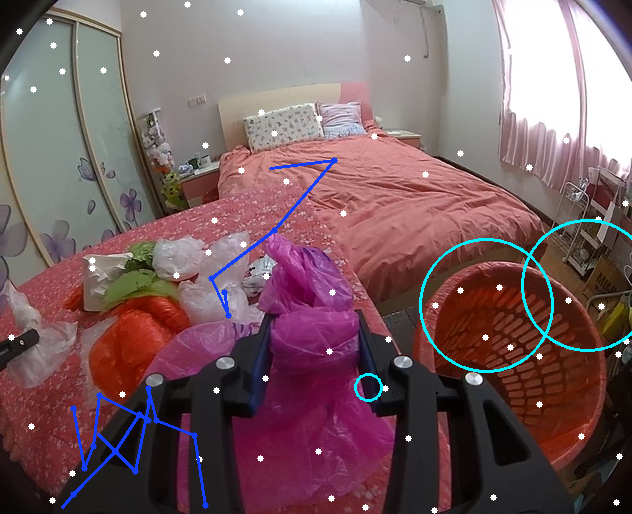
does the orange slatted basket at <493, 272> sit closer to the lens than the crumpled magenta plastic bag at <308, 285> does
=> nope
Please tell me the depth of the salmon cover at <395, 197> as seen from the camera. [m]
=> 0.963 metres
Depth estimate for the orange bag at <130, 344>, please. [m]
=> 0.138 metres
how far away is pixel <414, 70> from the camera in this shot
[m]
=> 1.986 metres
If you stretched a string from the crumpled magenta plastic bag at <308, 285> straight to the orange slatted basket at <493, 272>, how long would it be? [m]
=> 0.274 metres
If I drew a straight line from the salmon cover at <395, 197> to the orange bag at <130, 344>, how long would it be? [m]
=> 1.008 metres
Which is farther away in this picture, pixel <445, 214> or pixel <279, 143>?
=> pixel <279, 143>
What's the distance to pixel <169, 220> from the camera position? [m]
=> 0.461 metres
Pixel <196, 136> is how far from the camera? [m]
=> 1.933 metres
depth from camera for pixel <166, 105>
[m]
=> 1.648 metres
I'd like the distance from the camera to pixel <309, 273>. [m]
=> 0.119 metres
